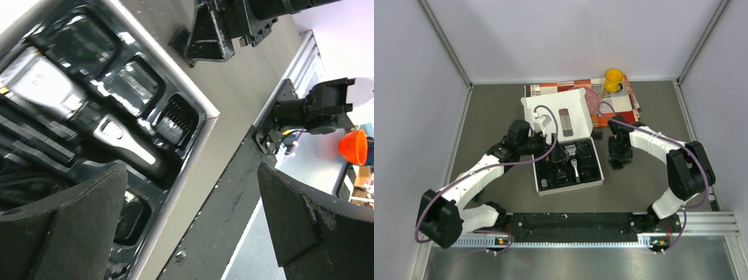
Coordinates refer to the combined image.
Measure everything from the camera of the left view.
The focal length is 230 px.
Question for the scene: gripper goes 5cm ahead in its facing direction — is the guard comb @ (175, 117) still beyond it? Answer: Yep
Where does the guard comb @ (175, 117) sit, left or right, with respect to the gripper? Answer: Left
